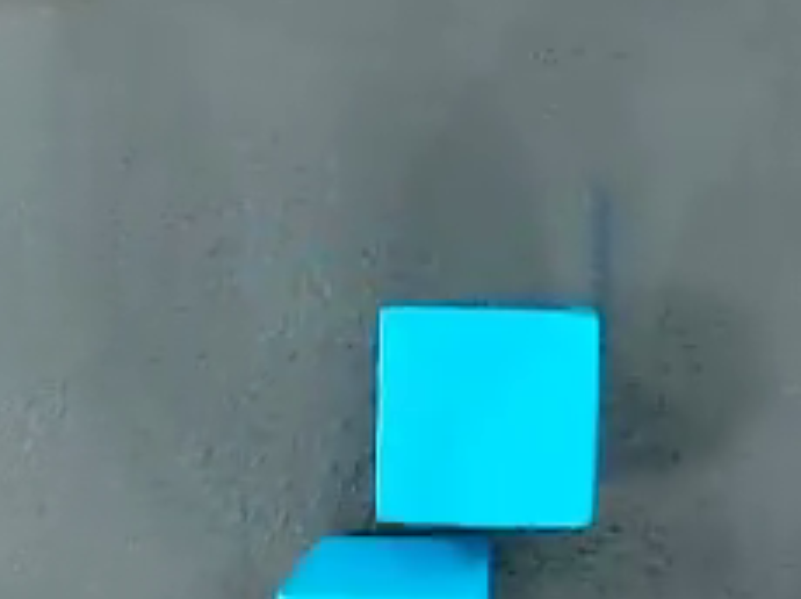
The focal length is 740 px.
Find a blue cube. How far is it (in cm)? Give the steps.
Pixel: (485, 391)
Endpoints: (377, 417), (597, 417)
Apparent size = 597 - 377 = 220 px
Real size ≈ 2.9 cm
Distance from the camera = focal length × real size / apparent size = 740 × 2.9 / 220 = 9.8 cm
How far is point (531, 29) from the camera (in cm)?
12.3
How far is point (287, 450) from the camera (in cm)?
12.8
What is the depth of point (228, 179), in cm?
12.7
